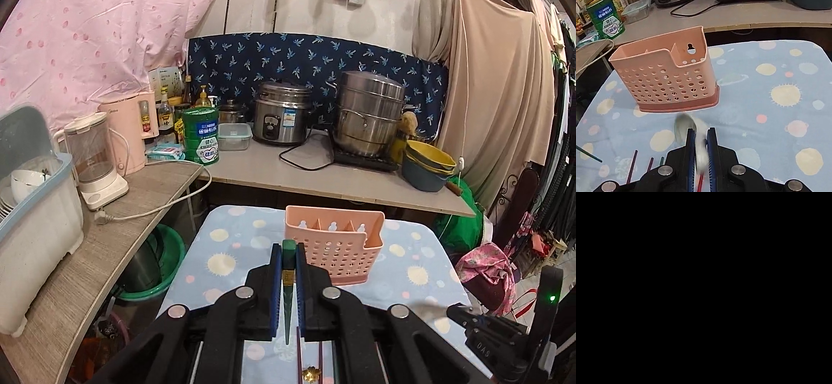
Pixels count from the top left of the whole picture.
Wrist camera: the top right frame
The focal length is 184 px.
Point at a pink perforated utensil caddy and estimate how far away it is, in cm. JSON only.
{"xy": [668, 74], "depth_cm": 32.1}
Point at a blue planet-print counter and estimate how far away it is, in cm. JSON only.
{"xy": [803, 127], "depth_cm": 27.6}
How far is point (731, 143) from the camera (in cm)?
29.5
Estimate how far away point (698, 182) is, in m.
0.259
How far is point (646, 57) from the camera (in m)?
0.298
